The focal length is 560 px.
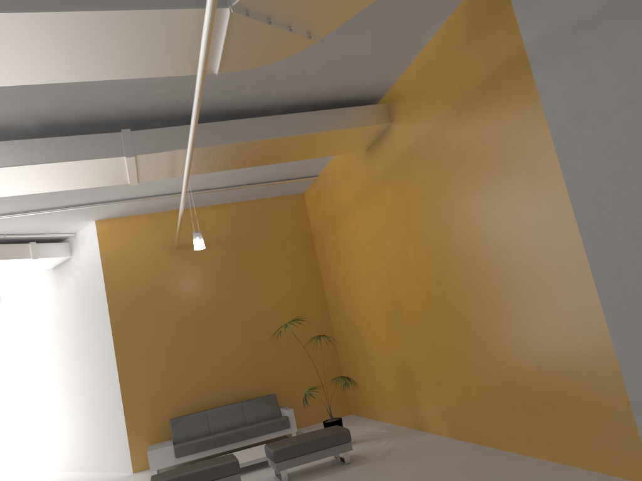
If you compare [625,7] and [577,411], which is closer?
[625,7]

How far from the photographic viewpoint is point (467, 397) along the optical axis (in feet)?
21.5

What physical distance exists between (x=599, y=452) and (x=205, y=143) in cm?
507

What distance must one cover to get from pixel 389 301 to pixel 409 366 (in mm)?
970

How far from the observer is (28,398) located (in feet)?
41.3

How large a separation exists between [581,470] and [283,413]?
19.0ft

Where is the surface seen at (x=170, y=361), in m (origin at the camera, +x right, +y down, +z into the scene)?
(-2.72, 2.18, 10.03)

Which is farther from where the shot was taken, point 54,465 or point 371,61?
point 54,465

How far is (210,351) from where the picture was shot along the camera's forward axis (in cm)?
1026

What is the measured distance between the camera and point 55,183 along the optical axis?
21.7 ft

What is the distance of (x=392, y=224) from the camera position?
7726 mm

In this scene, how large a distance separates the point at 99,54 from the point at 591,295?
4.35m

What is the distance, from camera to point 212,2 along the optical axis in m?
3.45

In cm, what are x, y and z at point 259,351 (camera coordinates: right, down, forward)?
(-117, 210, 1050)

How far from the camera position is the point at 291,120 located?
22.6 ft

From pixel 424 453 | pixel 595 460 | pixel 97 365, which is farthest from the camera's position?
pixel 97 365

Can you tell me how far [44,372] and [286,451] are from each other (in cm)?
766

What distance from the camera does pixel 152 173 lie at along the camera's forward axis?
6.96 metres

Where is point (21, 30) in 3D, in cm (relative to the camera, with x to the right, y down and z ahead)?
(-208, -146, 387)

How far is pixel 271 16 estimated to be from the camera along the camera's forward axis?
435 cm

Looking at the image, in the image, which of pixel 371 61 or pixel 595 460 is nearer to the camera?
pixel 595 460

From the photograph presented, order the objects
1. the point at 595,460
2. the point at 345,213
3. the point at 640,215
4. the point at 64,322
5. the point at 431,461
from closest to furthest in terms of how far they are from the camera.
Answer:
the point at 640,215 → the point at 595,460 → the point at 431,461 → the point at 345,213 → the point at 64,322

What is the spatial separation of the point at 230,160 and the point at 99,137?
1642mm
